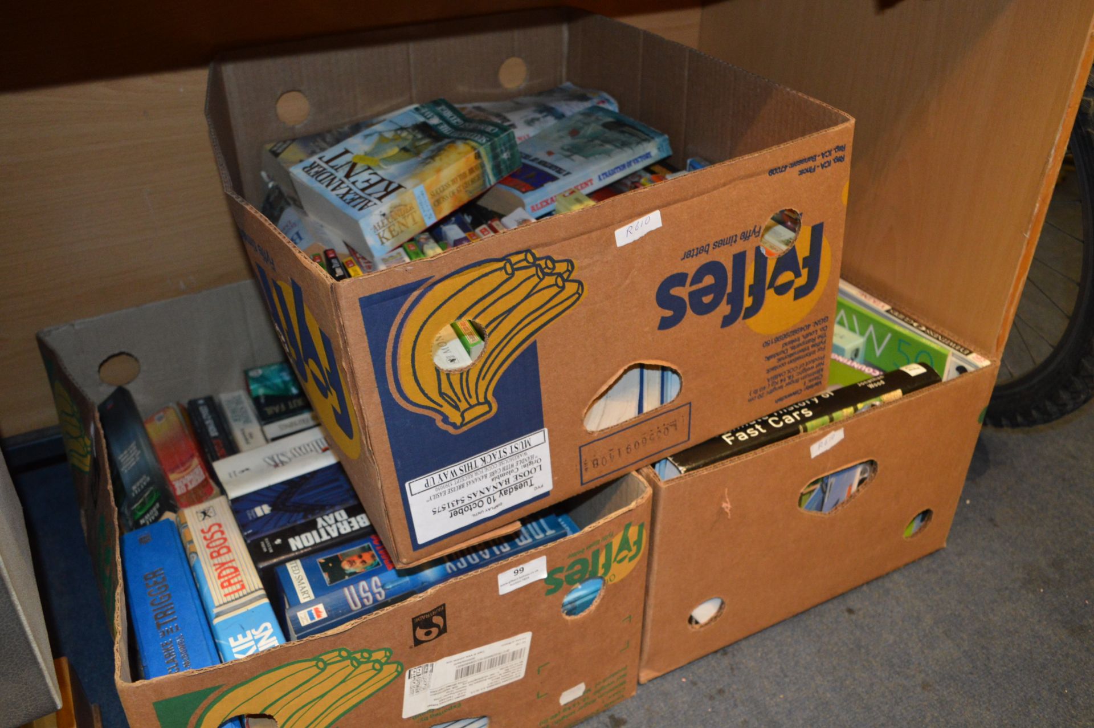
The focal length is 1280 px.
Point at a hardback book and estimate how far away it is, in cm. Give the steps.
Pixel: (805, 416)
Opposite edges: (672, 464), (937, 372)
Span in pixels = sqrt((937 - 672)**2 + (464 - 372)**2) = 281 px
Real span ~ 26.1 cm
Distance = focal length * real span / span in pixels = 1280 * 26.1 / 281 = 118.9 cm
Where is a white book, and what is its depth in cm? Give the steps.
Pixel: (273, 462)
Opposite edges: (219, 480), (328, 444)
Span in pixels = sqrt((328 - 219)**2 + (480 - 444)**2) = 115 px
Real span ~ 11.3 cm
Distance = focal length * real span / span in pixels = 1280 * 11.3 / 115 = 125.8 cm
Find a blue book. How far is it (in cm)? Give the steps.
Pixel: (380, 580)
Opposite edges: (284, 602), (576, 528)
Span in pixels = sqrt((576 - 284)**2 + (602 - 528)**2) = 301 px
Real span ~ 26.3 cm
Distance = focal length * real span / span in pixels = 1280 * 26.3 / 301 = 111.8 cm
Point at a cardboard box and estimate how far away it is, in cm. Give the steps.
Pixel: (588, 261)
Opposite edges: (273, 310), (841, 231)
Span in pixels = sqrt((841 - 273)**2 + (310 - 231)**2) = 573 px
Real span ~ 46.0 cm
Distance = focal length * real span / span in pixels = 1280 * 46.0 / 573 = 102.8 cm
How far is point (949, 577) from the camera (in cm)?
137.0
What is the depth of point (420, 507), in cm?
99.3
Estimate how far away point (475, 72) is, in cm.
142.4
